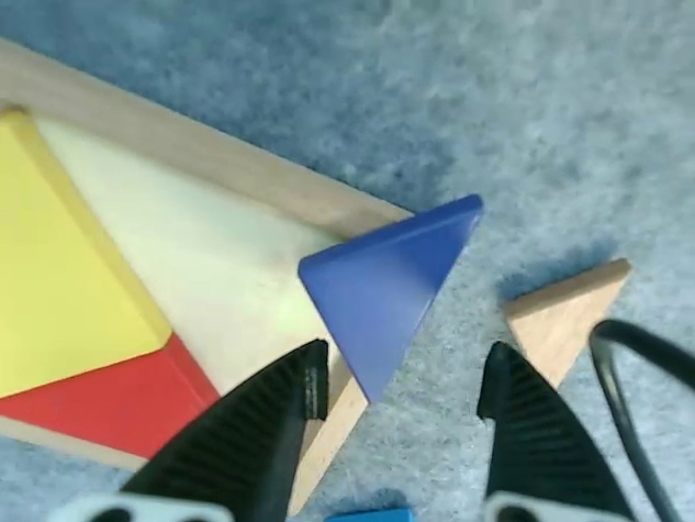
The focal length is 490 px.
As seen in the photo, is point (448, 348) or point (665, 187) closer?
point (665, 187)

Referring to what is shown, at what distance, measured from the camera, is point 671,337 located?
0.480 ft

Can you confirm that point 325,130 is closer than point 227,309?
Yes

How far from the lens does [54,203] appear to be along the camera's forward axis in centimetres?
12.3

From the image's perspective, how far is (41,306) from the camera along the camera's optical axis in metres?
0.14

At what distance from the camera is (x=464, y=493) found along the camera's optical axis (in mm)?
184

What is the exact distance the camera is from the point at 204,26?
4.37 inches

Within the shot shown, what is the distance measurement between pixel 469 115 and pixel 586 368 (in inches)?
3.53

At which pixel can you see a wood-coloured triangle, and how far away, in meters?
(563, 318), 0.134 meters

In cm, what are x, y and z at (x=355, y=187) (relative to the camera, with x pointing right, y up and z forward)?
(0.2, 1.9, 12.7)

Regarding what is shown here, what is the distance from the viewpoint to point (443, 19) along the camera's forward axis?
108 mm

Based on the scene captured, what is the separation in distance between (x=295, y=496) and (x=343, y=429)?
36mm

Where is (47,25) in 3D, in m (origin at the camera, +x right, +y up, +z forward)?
(-0.067, 0.053, 0.112)

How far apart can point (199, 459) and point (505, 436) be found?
0.177ft

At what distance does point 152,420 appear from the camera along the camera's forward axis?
0.16 m

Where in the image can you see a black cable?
(652,347)

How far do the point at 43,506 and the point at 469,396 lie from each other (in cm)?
17.0

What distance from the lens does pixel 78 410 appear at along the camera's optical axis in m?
0.16

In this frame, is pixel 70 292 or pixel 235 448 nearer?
pixel 235 448

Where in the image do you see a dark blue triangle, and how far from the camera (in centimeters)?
(390,277), 12.2 centimeters
